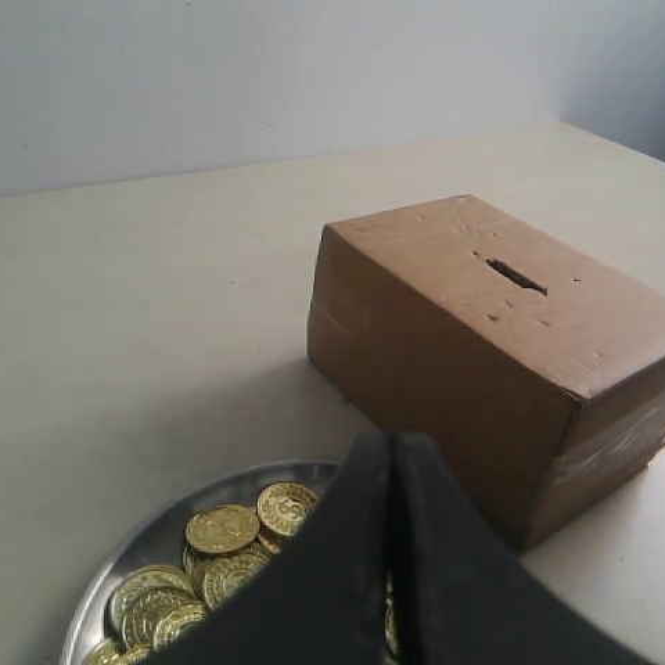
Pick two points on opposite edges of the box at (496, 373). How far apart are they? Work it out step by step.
Physical size ≈ 23.0 cm
Edge pixels: (314, 279), (654, 455)
Apparent size = √((654 - 314)² + (455 - 279)²) = 383 px
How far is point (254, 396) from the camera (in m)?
0.428
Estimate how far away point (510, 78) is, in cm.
95.7
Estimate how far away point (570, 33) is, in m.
0.988
